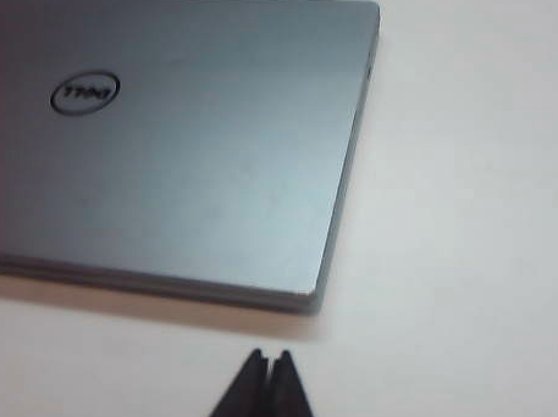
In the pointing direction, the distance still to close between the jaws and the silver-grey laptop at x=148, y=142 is 19.3 cm.
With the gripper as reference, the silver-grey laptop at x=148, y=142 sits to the left.
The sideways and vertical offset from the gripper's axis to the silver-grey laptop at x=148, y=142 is 8.9 cm to the left and 6.6 cm down.
